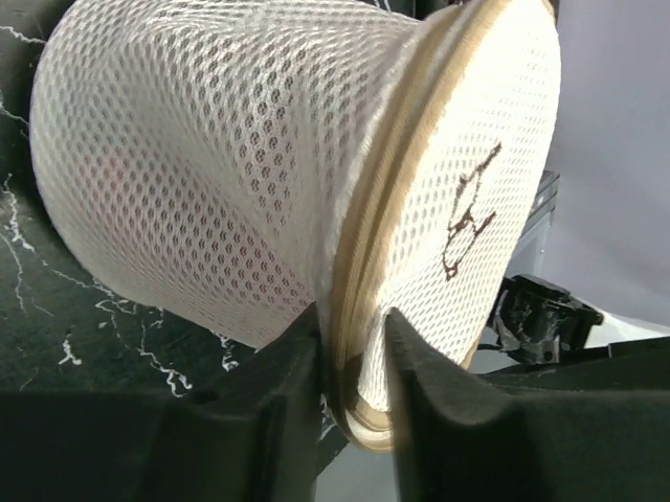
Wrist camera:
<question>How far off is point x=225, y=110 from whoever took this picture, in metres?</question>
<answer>0.133 metres</answer>
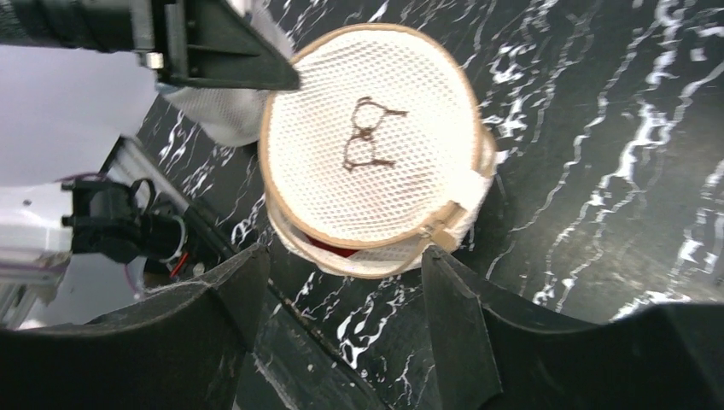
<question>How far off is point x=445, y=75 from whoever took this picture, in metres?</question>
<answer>0.247 metres</answer>
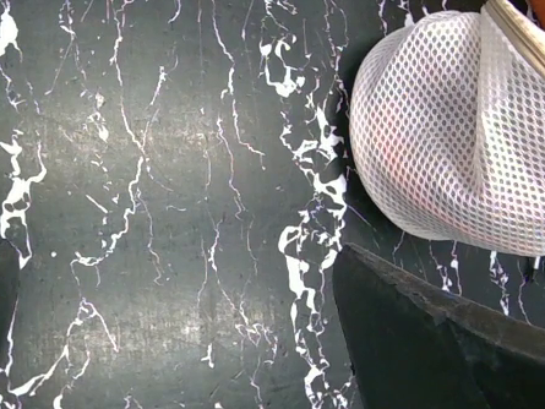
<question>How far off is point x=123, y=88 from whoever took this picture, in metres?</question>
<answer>0.330 metres</answer>
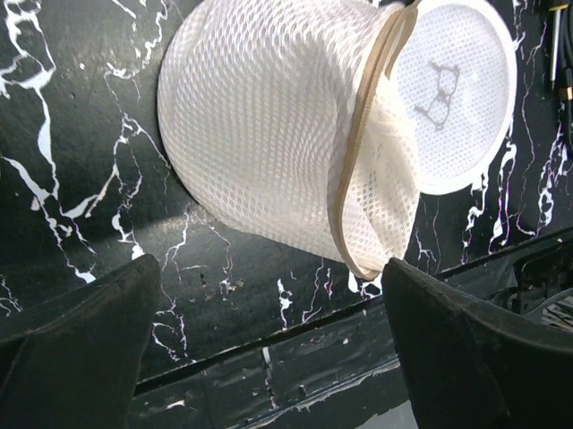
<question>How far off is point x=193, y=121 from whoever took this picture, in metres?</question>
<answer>0.208 metres</answer>
